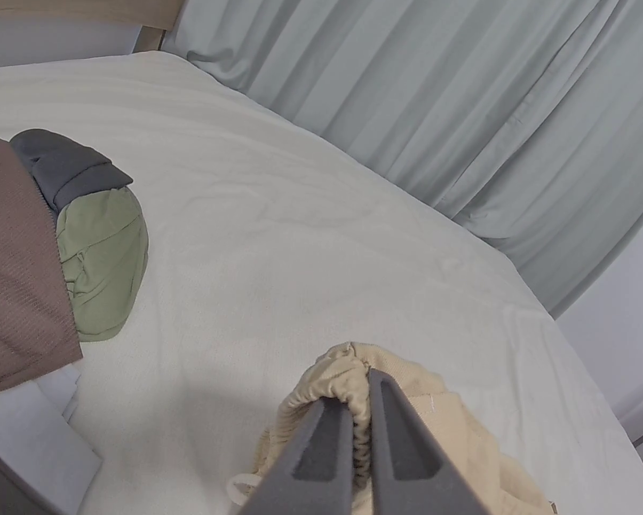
> Distance of the spot at pixel 590,87 from camera < 30 centimetres?
No
> Please report how much more distance separates the camera from the spot at pixel 548,162 than from the spot at pixel 470,376. Report lengths in centimetres. No need to be exact. Write numbers in words.
Sixty-two centimetres
> Which one is farther, camera-wise: the spot at pixel 540,145 or the spot at pixel 113,216?
The spot at pixel 540,145
> Depth estimate for the spot at pixel 268,67, please. Report lengths in centimetres. No need to be exact. Write numbers in words.
Ninety-one centimetres
> Find the distance between the spot at pixel 318,276 and the camera. Report lengths in centimetres. No need to be exact. Write numbers in words.
Thirty-nine centimetres
